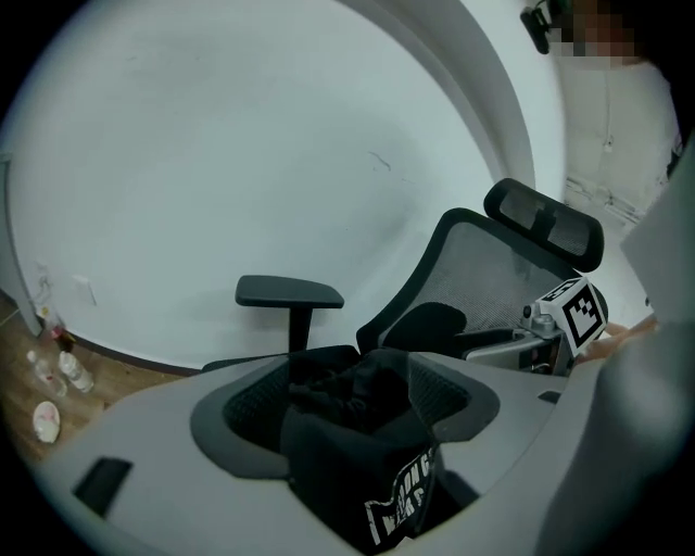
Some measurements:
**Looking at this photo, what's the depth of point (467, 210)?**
Around 410 mm

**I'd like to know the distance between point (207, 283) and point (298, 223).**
Around 277 mm

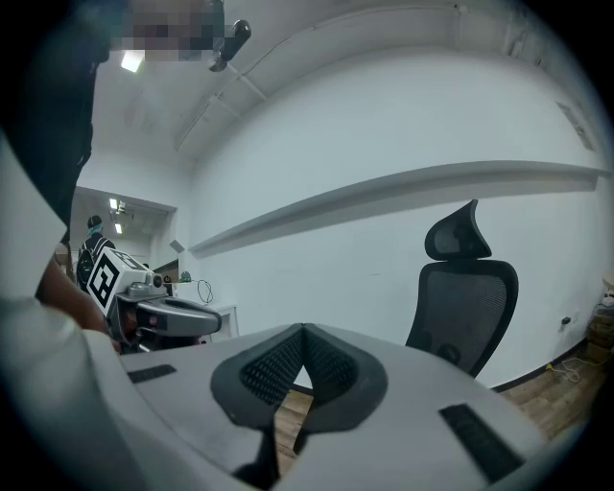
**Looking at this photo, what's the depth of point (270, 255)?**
Around 1110 mm

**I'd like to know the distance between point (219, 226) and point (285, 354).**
Around 1456 mm

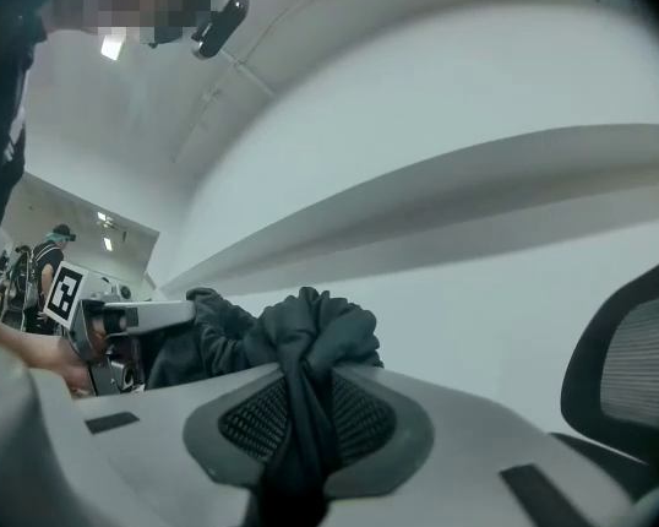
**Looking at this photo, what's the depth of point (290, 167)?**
Around 579 mm

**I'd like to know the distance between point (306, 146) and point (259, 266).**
Around 506 mm

